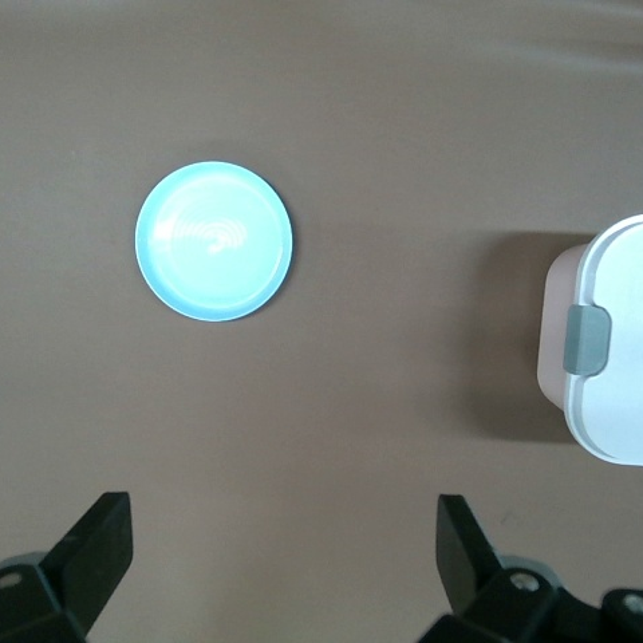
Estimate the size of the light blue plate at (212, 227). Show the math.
Actual size ≈ 18.4 cm
Edge pixels: (213, 162), (213, 320)
Apparent size = 320 − 162 = 158 px
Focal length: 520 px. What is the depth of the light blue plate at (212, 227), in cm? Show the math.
Depth = focal length × actual size ÷ apparent size = 520 × 18.4 ÷ 158 = 60.6 cm
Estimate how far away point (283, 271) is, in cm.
61.5
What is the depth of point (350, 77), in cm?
60.3
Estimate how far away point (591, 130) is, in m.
0.608
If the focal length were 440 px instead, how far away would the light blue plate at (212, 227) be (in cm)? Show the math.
Depth = focal length × actual size ÷ apparent size = 440 × 18.4 ÷ 158 = 51.2 cm
